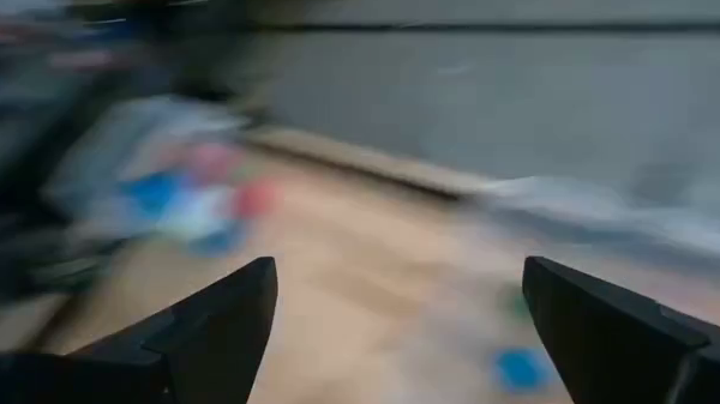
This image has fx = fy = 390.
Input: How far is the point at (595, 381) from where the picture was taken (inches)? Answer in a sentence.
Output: The point at (595, 381) appears at a camera distance of 3.0 in.
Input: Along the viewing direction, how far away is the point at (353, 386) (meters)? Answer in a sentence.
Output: Along the camera's viewing axis, the point at (353, 386) is 0.393 m out.
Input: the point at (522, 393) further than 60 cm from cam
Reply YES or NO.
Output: NO
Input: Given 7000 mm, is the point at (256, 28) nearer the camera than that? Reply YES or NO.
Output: YES
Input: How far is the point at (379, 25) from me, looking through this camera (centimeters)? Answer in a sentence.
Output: From the viewpoint of this photo, the point at (379, 25) is 228.0 cm away.
